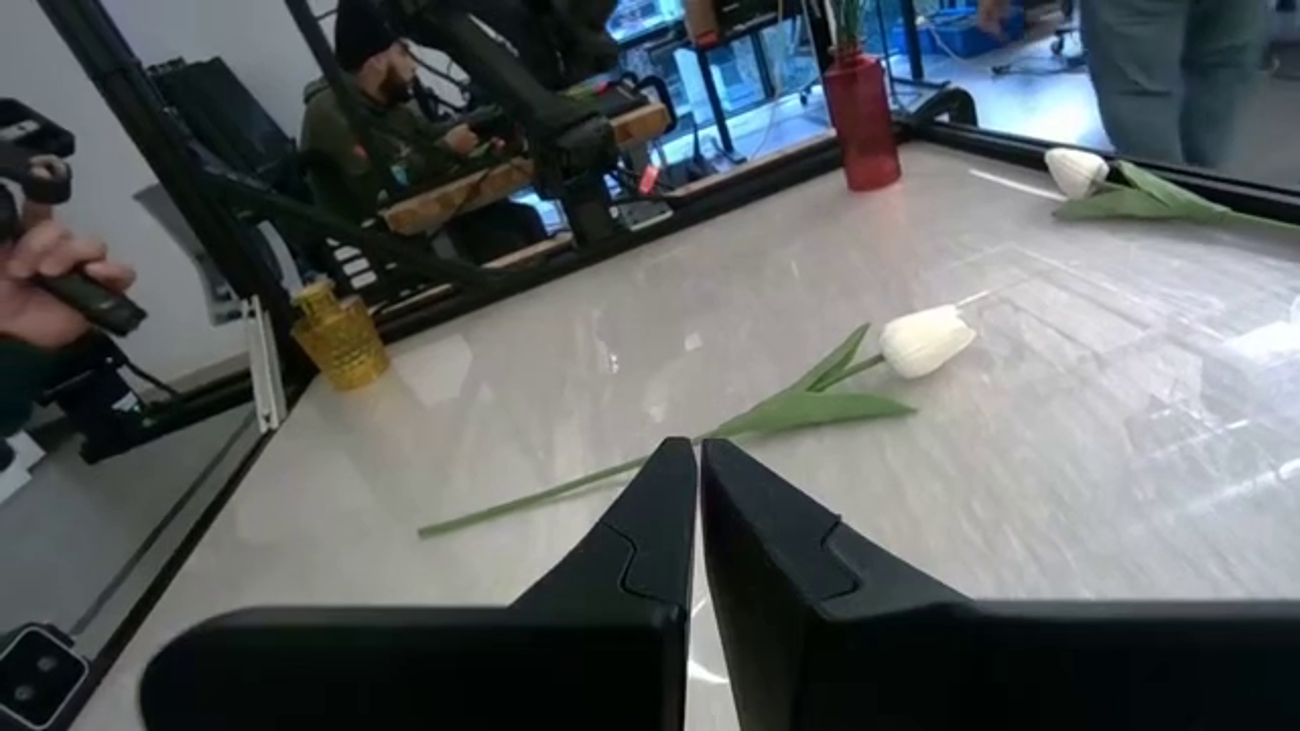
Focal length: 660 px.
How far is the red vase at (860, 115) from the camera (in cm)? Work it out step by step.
True span ≈ 12.4 cm
Edge pixels: (850, 53), (873, 187)
Span in the image = √((873 - 850)² + (187 - 53)²) = 136 px
Depth = focal length · true span / span in the image = 660 · 12.4 / 136 = 60.2 cm
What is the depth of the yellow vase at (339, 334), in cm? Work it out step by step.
True span ≈ 10.9 cm
Edge pixels: (305, 288), (374, 381)
Span in the image = √((374 - 305)² + (381 - 288)²) = 116 px
Depth = focal length · true span / span in the image = 660 · 10.9 / 116 = 62.0 cm
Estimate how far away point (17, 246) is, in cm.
43.3
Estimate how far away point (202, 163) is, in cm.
63.9
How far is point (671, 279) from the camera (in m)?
0.623
